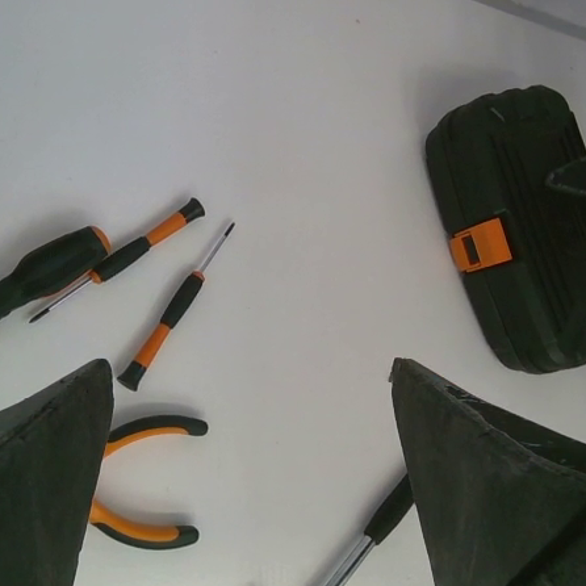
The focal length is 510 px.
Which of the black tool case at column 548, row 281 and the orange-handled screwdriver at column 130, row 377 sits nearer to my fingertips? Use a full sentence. Given the black tool case at column 548, row 281 and the orange-handled screwdriver at column 130, row 377, the closer one to the gripper is the orange-handled screwdriver.
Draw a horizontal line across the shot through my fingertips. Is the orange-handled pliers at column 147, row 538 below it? Yes.
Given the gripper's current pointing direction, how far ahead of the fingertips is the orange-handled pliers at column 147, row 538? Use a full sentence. The approach depth from the fingertips to the orange-handled pliers at column 147, row 538 is about 0.6 in.
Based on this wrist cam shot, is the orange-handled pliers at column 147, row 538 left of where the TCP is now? yes
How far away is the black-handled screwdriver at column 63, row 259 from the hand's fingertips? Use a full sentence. The gap between the jaw tips and the black-handled screwdriver at column 63, row 259 is about 8.4 in.
